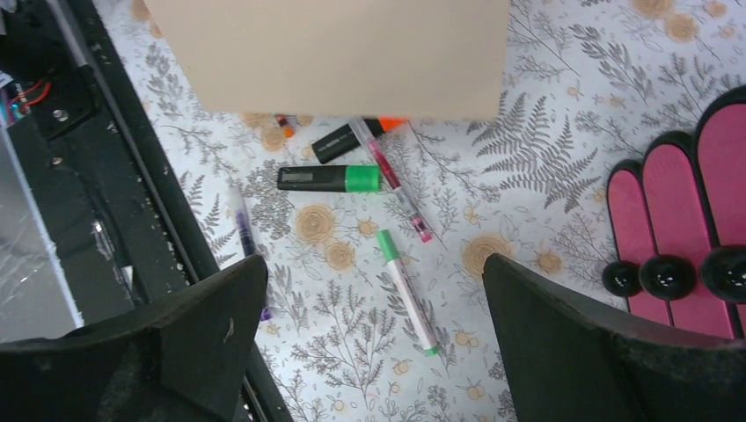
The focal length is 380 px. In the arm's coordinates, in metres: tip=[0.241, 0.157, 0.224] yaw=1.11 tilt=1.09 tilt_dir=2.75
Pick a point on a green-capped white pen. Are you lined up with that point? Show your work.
Green-capped white pen: pixel (405, 290)
Going straight down, the gripper lands at: (408, 281)
Gap right in the image ~ -0.003 m
Gap up in the image ~ -0.008 m
Image right, in the arm's axes = (cos(yaw), sin(yaw)) = (cos(1.11), sin(1.11)) = (0.445, 0.896)
Image up, in the arm's axes = (-sin(yaw), cos(yaw)) = (-0.896, 0.445)
Move = gap right * image right + gap up * image up = -0.003 * (0.445, 0.896) + (-0.008) * (-0.896, 0.445) = (0.006, -0.006) m
Goal = tip + move = (0.241, 0.157) + (0.006, -0.006) = (0.247, 0.151) m
Distance to move = sqrt(0.006**2 + (-0.006)**2) = 0.008 m
Lined up (within 0.02 m)? 0.008 < 0.02, so yes
